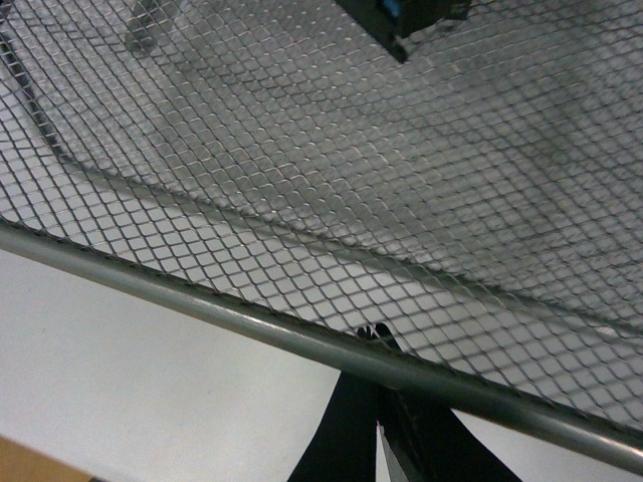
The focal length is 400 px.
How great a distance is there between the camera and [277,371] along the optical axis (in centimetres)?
17.7

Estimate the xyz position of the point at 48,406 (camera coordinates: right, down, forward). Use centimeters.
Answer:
(-13.0, 7.7, 18.9)

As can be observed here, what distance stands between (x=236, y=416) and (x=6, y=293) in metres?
0.136

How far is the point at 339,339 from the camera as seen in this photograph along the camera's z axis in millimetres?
75

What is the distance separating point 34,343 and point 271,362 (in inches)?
4.76

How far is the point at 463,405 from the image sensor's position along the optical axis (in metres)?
0.074

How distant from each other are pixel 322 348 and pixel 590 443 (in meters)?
0.049

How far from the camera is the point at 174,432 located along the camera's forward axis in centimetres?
17.8

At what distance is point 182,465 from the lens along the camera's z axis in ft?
0.575

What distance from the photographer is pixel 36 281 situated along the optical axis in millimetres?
201

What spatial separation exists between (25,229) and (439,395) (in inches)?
3.52

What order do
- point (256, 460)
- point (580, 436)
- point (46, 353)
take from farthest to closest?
point (46, 353) > point (256, 460) > point (580, 436)

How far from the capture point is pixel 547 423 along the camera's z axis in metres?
0.070

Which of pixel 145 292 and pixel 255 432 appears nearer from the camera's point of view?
pixel 145 292

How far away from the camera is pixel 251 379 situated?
0.584ft

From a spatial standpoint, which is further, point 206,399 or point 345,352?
point 206,399

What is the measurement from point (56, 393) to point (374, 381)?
0.604 feet

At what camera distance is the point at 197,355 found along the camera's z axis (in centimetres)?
18.3

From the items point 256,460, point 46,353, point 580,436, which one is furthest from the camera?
point 46,353

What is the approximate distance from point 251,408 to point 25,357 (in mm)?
118

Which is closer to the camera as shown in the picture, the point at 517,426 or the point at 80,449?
the point at 517,426

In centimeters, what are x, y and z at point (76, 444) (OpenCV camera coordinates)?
(-11.4, 9.2, 18.3)

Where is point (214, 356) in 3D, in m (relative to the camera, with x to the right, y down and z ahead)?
(-0.049, 0.051, 0.182)
